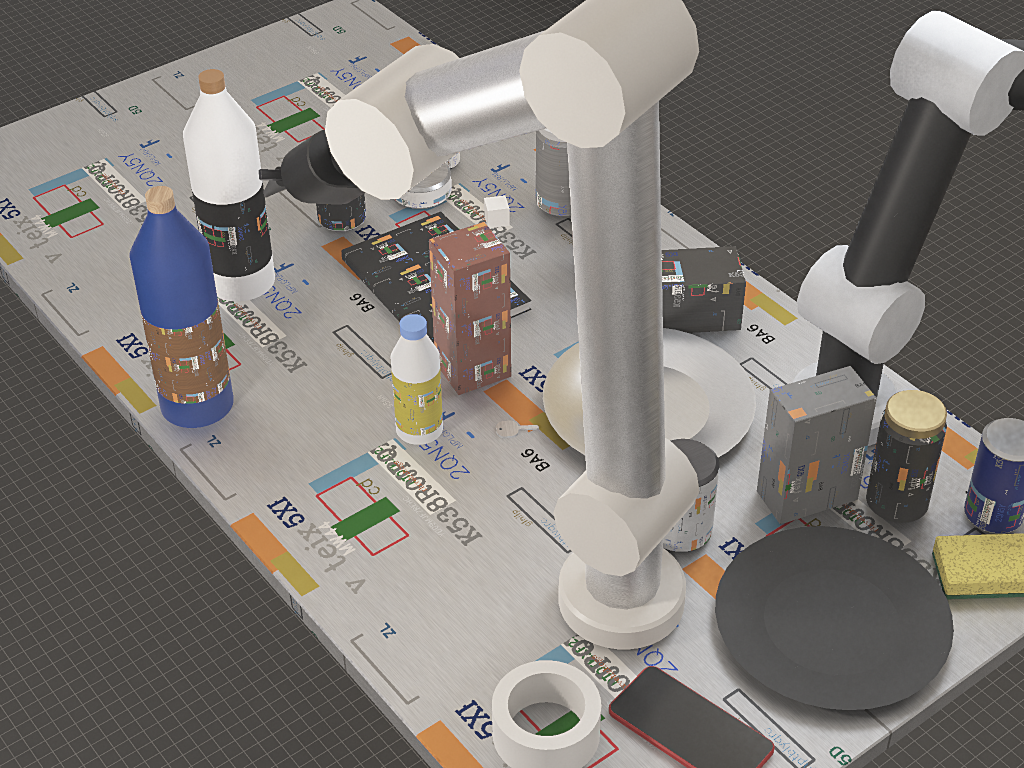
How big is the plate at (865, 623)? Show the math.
Actual size ≈ 24.7 cm
Edges: (716, 594), (952, 641)
Size in the image = √((952 - 716)² + (641 - 594)²) = 241 px
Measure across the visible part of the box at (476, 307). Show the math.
Actual size ≈ 9.5 cm
Edges: (432, 310), (510, 306)
Size in the image = √((510 - 432)² + (310 - 306)²) = 78 px
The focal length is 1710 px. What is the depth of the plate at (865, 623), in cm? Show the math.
Depth = focal length · actual size / size in the image = 1710 · 24.7 / 241 = 175.3 cm
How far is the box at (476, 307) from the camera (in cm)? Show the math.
Depth = focal length · actual size / size in the image = 1710 · 9.5 / 78 = 208.3 cm
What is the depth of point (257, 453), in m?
2.004
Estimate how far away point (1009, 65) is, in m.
1.760
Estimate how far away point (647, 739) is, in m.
1.700
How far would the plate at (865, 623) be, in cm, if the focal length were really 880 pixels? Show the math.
Depth = focal length · actual size / size in the image = 880 · 24.7 / 241 = 90.2 cm
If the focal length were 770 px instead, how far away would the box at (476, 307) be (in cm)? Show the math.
Depth = focal length · actual size / size in the image = 770 · 9.5 / 78 = 93.8 cm
